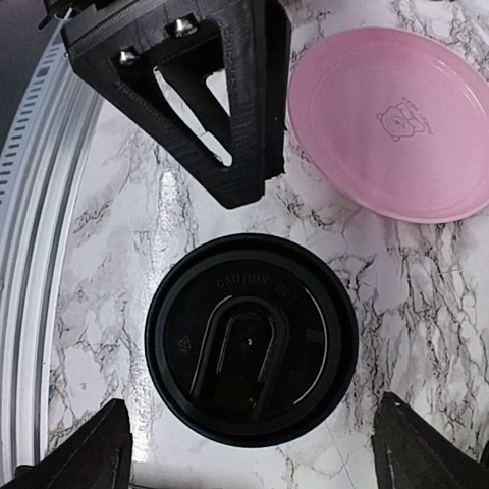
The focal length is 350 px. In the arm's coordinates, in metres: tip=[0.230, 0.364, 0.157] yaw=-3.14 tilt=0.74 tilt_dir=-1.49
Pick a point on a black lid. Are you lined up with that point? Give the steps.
Black lid: at (252, 331)
Going straight down, the gripper lands at: (258, 402)
Offset right in the picture: about -0.002 m
Offset up in the picture: about 0.027 m
Picture right, in the arm's axes = (cos(yaw), sin(yaw)) = (cos(-3.14), sin(-3.14)) = (-1.000, -0.002)
Picture up, in the arm's axes = (-sin(yaw), cos(yaw)) = (0.002, -1.000)
Move = offset right * picture right + offset up * picture up = -0.002 * (-1.000, -0.002) + 0.027 * (0.002, -1.000) = (0.002, -0.027) m
Target = tip + move = (0.230, 0.364) + (0.002, -0.027) = (0.232, 0.337) m
Length of the move = sqrt(0.002^2 + (-0.027)^2) = 0.027 m
Lined up (within 0.02 m)? 0.027 >= 0.02, so no
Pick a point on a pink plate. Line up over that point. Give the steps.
Pink plate: at (403, 126)
Going straight down, the gripper lands at: (258, 402)
Offset right in the picture: about 0.124 m
Offset up in the picture: about 0.193 m
Picture right, in the arm's axes = (cos(yaw), sin(yaw)) = (cos(-3.14), sin(-3.14)) = (-1.000, -0.002)
Picture up, in the arm's axes = (-sin(yaw), cos(yaw)) = (0.002, -1.000)
Move = offset right * picture right + offset up * picture up = 0.124 * (-1.000, -0.002) + 0.193 * (0.002, -1.000) = (-0.124, -0.193) m
Target = tip + move = (0.230, 0.364) + (-0.124, -0.193) = (0.106, 0.171) m
Length of the move = sqrt((-0.124)^2 + (-0.193)^2) = 0.229 m
Already lined up (within 0.02 m)? 0.229 >= 0.02, so no
